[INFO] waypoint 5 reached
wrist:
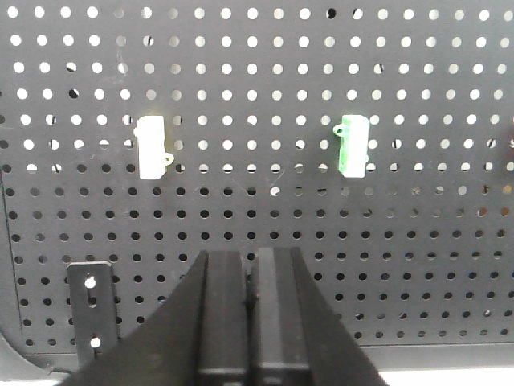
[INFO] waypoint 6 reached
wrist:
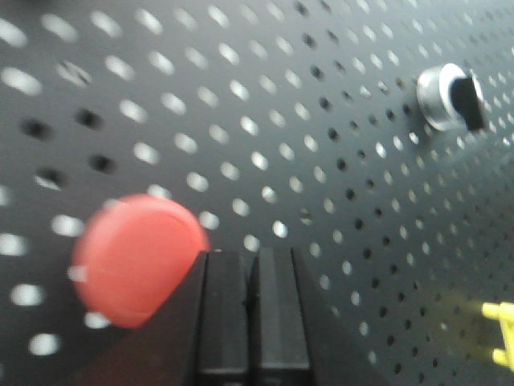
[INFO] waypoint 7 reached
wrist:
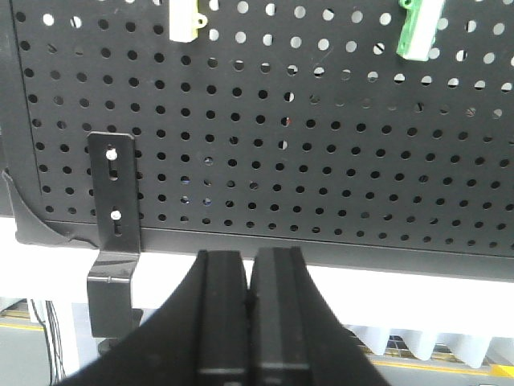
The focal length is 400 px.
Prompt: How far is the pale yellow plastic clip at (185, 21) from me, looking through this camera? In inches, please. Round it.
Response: 8 in

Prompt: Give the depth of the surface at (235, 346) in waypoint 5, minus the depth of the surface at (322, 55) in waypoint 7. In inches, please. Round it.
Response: -6 in

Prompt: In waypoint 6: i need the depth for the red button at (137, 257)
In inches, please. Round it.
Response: 5 in

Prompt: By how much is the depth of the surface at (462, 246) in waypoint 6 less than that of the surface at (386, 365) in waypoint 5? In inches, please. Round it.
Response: 2 in

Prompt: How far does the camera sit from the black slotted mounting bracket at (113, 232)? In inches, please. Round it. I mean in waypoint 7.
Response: 11 in

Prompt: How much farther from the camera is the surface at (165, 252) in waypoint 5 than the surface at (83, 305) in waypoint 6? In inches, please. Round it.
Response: 6 in

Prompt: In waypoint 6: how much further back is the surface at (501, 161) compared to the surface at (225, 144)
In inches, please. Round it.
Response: 5 in

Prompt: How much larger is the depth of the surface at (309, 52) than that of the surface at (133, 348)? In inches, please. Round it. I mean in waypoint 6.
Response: 5 in

